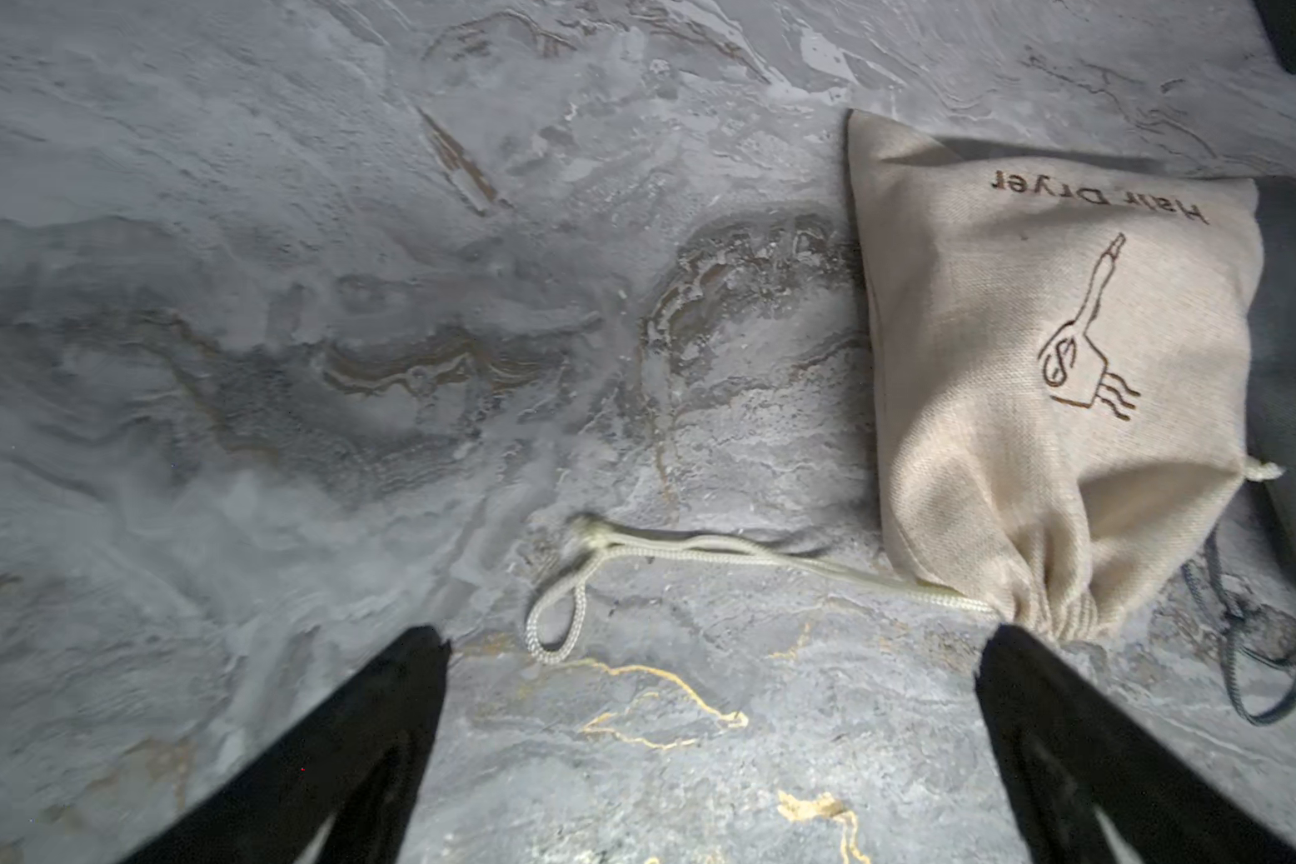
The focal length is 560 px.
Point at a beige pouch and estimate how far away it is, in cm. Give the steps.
Location: (1061, 283)
Edge pixels: (875, 370), (1243, 393)
Apparent size = sqrt((1243 - 875)^2 + (393 - 370)^2) = 369 px
True size: about 15.0 cm
Distance from the camera = focal length * true size / apparent size = 560 * 15.0 / 369 = 22.8 cm
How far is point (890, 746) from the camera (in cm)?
22.7
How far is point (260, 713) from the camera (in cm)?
18.4
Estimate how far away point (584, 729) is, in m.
0.204
